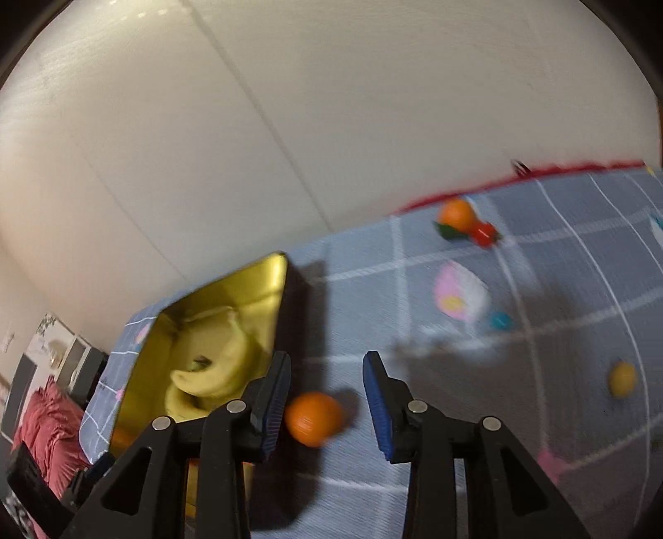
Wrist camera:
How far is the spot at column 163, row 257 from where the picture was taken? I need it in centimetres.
Its depth is about 51.7 centimetres.
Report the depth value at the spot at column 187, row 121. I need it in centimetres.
28.2 centimetres from the camera.
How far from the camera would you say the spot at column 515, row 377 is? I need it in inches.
The camera is 5.3 inches from the spot at column 515, row 377.
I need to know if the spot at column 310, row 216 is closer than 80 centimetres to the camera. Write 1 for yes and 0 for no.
1
